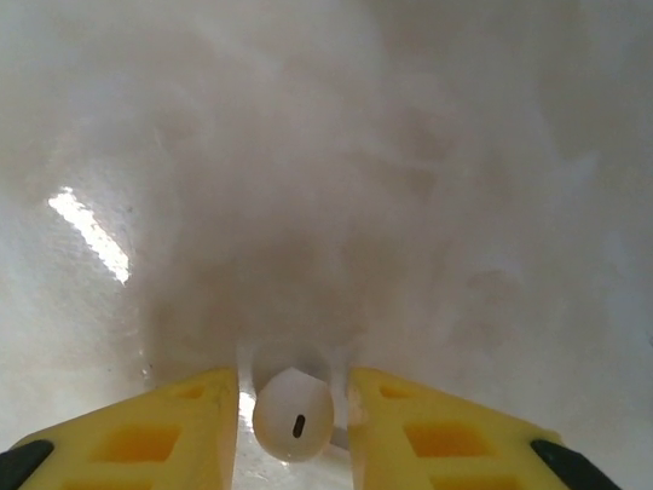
Measured side to side, is the earbud larger than 4 cm?
=> No.
Could you estimate how far the earbud is from the camera, in cm? No need to be exact. Leave out the unit.
=> 9
